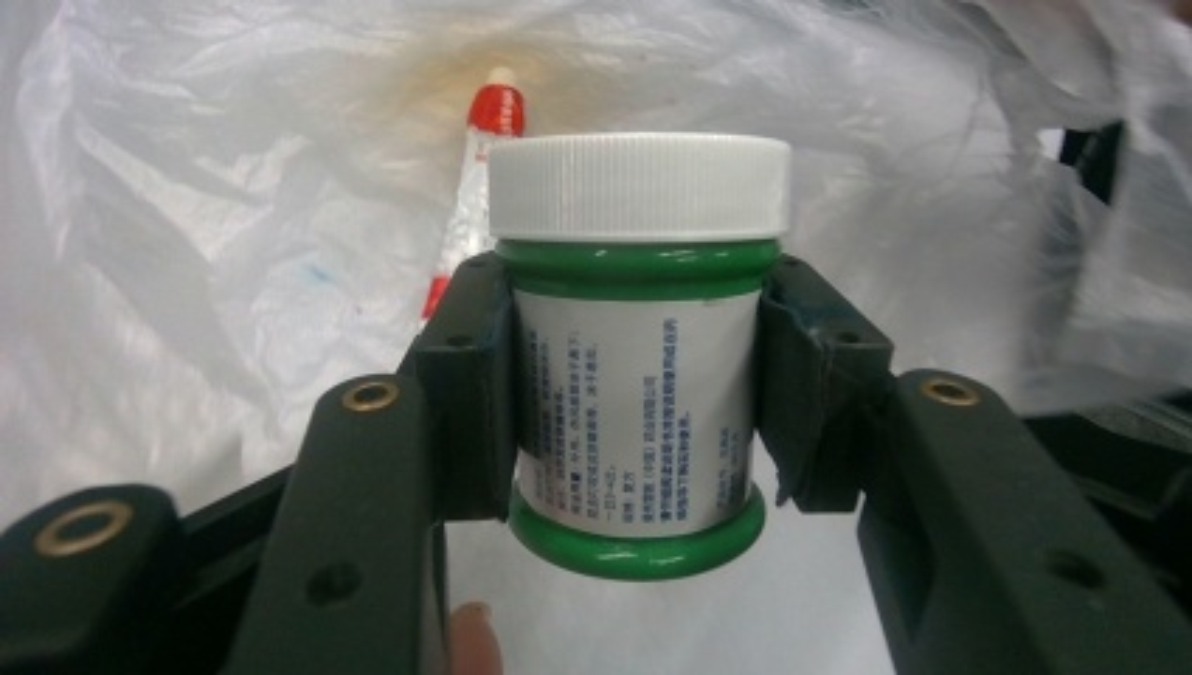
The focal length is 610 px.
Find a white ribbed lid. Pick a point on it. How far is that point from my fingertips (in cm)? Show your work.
Where the fingertips would meet: at (623, 311), depth ~ 10.8 cm
White ribbed lid: at (628, 189), depth ~ 8.1 cm
Ahead = object depth - fingertip depth = 8.1 - 10.8 = -2.7 cm
Right of the fingertips ~ -0.1 cm
Down from the fingertips ~ -1.5 cm
Straight-line distance = sqrt(ahead**2 + right**2 + down**2) = sqrt((-2.7)**2 + (-0.1)**2 + (-1.5)**2) = 3.1 cm
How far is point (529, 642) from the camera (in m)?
0.149
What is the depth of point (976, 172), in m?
0.281
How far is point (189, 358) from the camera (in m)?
0.181
